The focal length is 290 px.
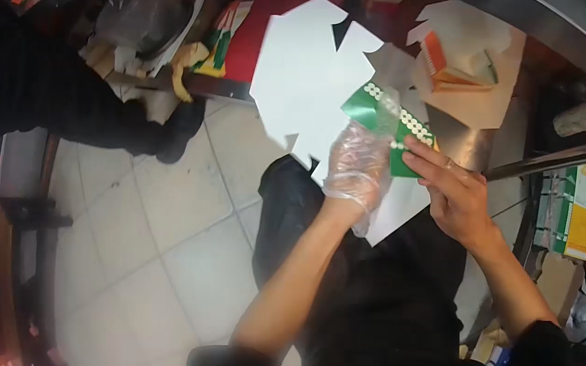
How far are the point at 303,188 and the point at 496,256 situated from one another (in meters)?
0.34

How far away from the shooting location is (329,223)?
1.109 feet

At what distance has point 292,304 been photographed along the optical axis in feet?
1.12

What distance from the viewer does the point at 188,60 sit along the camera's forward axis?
803 millimetres

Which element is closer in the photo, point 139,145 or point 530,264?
point 530,264

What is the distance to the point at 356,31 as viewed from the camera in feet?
0.97

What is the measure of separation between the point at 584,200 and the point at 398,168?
2.525ft

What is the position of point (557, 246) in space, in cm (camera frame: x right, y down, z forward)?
(74.9, 16.0, 53.6)

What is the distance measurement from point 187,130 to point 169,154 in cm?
11.5

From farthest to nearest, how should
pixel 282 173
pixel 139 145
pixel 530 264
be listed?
pixel 139 145, pixel 530 264, pixel 282 173

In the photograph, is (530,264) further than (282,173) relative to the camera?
Yes

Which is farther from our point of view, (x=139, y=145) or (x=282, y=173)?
(x=139, y=145)

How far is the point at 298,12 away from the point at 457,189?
0.30m

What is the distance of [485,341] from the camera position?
580mm

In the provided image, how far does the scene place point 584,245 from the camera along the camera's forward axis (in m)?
0.49

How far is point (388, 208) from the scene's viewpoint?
1.316 ft

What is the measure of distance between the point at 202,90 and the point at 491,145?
1.03 meters

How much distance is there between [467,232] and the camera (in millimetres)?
288

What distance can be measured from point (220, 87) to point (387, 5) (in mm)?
619

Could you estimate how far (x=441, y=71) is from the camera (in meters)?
0.53

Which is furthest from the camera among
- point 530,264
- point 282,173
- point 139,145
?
point 139,145

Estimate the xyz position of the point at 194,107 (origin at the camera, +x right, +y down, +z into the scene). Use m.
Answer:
(-0.356, -0.269, 0.945)

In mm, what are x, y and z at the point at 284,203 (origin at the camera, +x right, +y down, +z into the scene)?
(-16, 37, 531)
